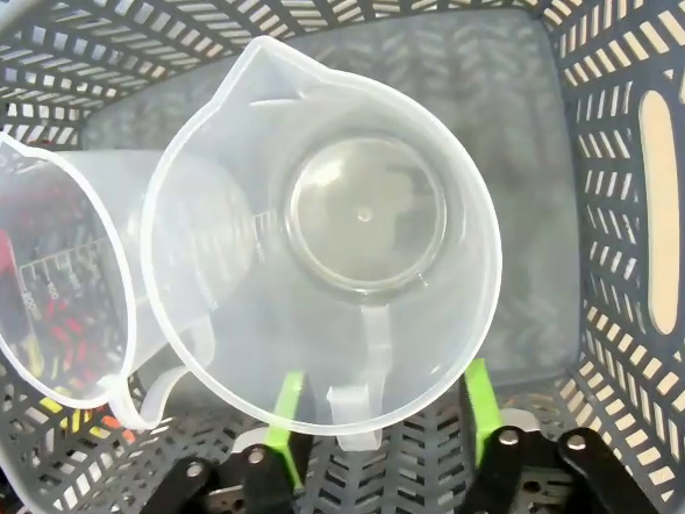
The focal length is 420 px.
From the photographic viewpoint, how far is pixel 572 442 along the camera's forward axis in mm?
89

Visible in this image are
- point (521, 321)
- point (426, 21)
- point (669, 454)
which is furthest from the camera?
point (521, 321)

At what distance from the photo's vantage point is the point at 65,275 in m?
0.172

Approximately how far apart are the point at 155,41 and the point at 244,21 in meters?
0.042

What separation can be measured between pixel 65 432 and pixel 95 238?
11.2cm

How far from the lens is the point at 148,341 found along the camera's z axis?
5.05 inches

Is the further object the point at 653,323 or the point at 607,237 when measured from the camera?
the point at 607,237

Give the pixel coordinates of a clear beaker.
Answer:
[333, 231]

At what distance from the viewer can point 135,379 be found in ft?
0.836

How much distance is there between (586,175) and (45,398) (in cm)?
30.1

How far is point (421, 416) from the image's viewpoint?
213 millimetres

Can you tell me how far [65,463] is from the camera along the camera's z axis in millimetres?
181

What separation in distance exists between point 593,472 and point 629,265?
0.329 ft

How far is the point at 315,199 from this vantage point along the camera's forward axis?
21.4 centimetres

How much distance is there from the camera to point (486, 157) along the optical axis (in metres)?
0.193

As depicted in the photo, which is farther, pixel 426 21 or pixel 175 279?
pixel 426 21

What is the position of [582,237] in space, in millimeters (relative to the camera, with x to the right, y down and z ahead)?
(121, -11, 190)

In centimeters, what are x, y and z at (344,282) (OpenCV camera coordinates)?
(0.1, 1.3, 22.0)
